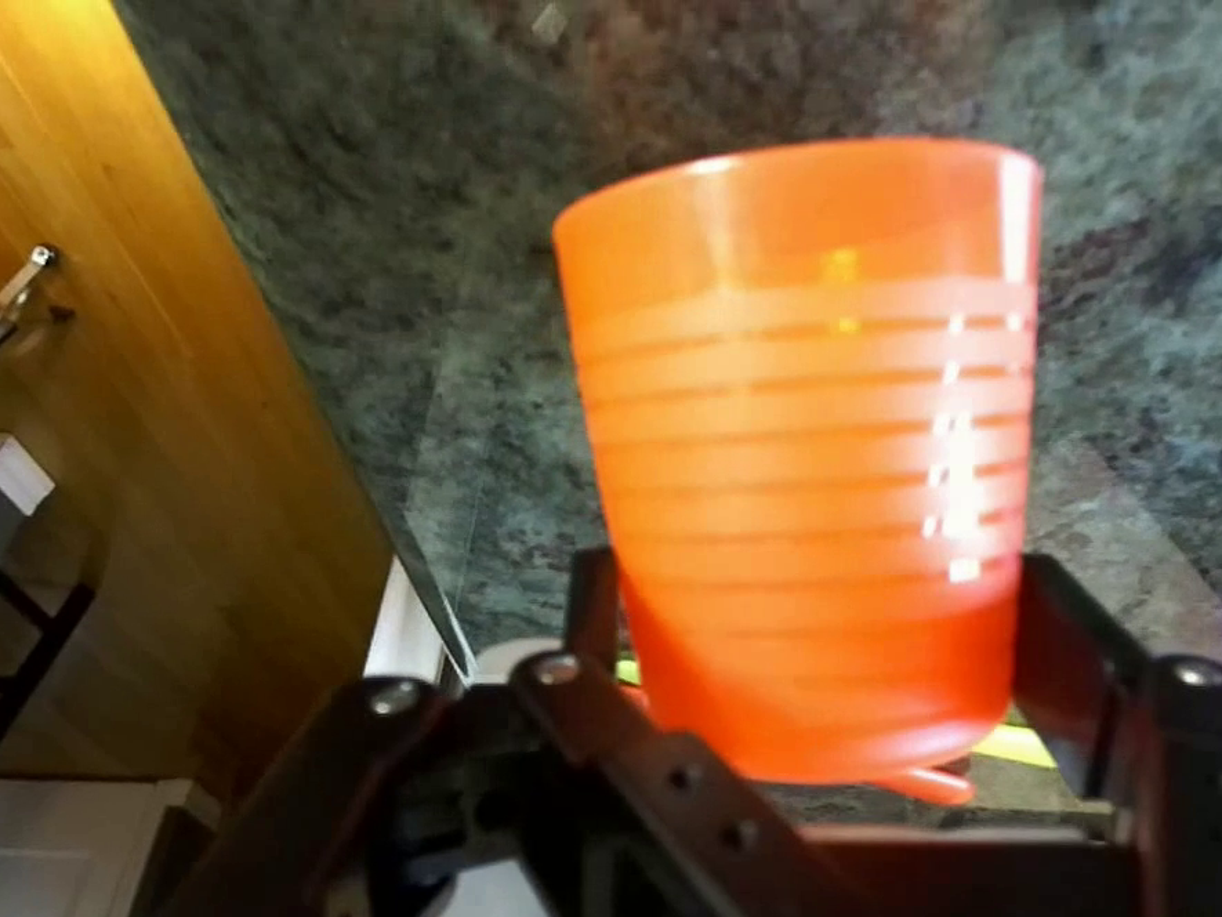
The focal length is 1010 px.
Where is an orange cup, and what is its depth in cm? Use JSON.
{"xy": [800, 281], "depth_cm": 12.3}
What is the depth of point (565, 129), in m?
0.181
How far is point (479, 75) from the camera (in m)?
0.173
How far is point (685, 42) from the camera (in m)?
0.166
